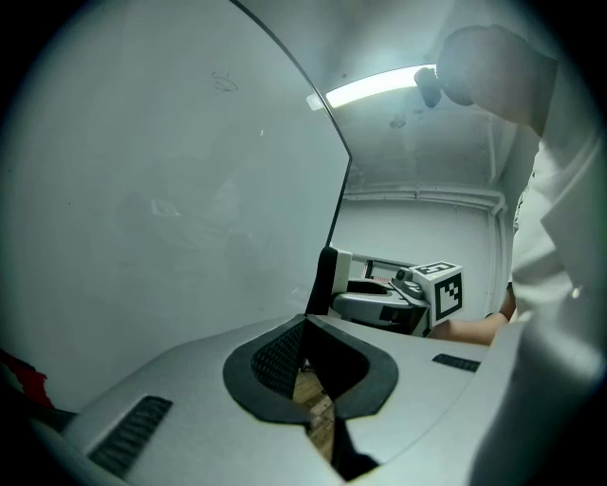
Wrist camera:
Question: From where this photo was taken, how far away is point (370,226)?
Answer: Its depth is about 2.28 metres.

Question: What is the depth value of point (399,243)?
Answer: Around 1.94 metres.

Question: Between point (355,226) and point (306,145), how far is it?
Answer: About 2.30 metres.

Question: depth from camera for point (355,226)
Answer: 2.43 metres.

